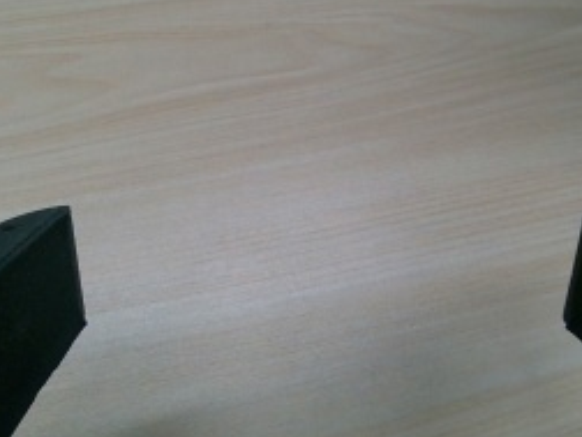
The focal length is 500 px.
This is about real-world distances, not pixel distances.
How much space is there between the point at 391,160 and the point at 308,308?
0.190ft

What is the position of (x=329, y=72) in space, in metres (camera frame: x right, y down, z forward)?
(0.014, -0.054, 0.183)

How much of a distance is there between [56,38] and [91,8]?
0.076ft

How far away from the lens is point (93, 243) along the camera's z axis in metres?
0.137

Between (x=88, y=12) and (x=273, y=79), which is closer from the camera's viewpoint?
(x=273, y=79)

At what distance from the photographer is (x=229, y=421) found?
0.111 m

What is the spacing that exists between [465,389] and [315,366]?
3.5 centimetres

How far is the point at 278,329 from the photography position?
0.407 ft

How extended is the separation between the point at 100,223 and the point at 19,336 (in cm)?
7.3

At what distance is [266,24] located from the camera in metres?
0.201

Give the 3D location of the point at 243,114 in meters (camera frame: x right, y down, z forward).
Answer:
(-0.016, -0.035, 0.169)

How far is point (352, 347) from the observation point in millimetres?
122

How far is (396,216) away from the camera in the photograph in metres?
0.146

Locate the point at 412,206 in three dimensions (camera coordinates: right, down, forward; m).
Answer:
(0.035, -0.003, 0.148)

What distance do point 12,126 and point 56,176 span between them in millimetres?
30

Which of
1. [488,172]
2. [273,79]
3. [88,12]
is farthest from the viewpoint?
[88,12]

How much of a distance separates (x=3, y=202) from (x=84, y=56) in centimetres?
7.0

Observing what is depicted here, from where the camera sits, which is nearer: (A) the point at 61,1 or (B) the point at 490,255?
(B) the point at 490,255

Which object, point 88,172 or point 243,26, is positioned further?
point 243,26

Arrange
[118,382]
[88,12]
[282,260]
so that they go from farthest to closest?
[88,12] > [282,260] > [118,382]

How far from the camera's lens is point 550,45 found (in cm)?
19.8

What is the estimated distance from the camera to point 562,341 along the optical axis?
12.5 cm

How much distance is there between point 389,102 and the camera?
174 millimetres
